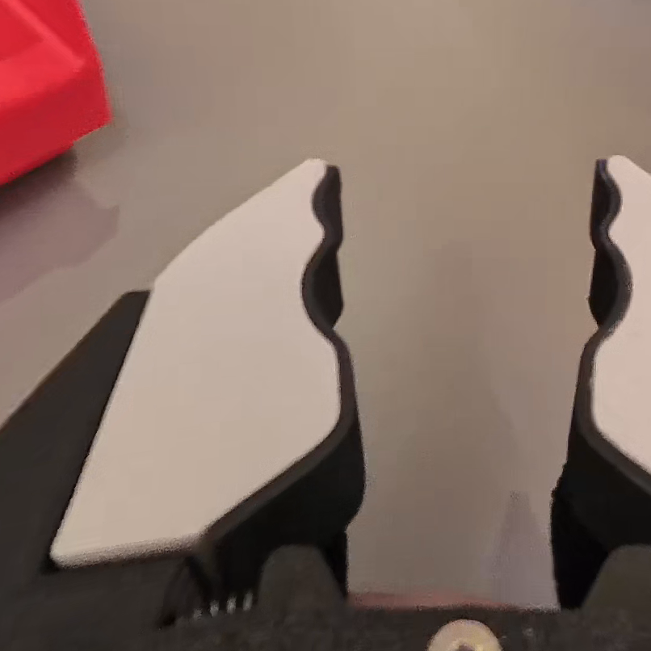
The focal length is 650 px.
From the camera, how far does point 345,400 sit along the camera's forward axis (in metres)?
0.08

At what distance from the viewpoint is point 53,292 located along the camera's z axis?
0.22m

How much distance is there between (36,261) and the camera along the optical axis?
0.23m

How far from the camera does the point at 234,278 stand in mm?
99

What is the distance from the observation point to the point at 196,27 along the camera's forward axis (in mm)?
267
